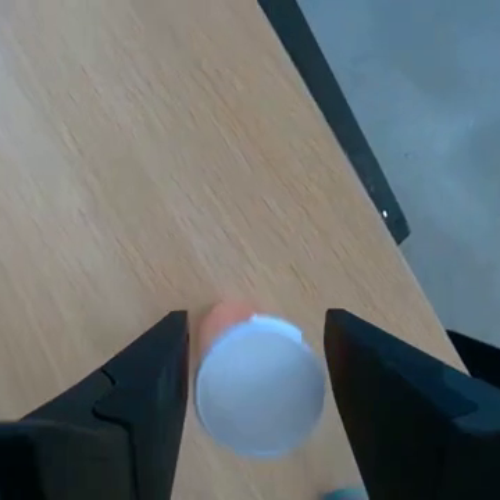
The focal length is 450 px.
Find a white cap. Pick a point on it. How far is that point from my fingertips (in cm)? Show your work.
Where the fingertips would meet: at (265, 327), depth ≈ 10.9 cm
White cap: at (260, 374), depth ≈ 9.0 cm
Ahead = object depth − fingertip depth = 9.0 − 10.9 = -1.9 cm
Right of the fingertips ≈ -0.3 cm
Down from the fingertips ≈ 0.6 cm
Total distance = √(ahead² + right² + down²) = √((-1.9)² + (-0.3)² + 0.6²) = 2.0 cm
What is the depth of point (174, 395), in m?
0.084
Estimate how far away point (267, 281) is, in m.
0.149
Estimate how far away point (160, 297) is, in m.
0.146
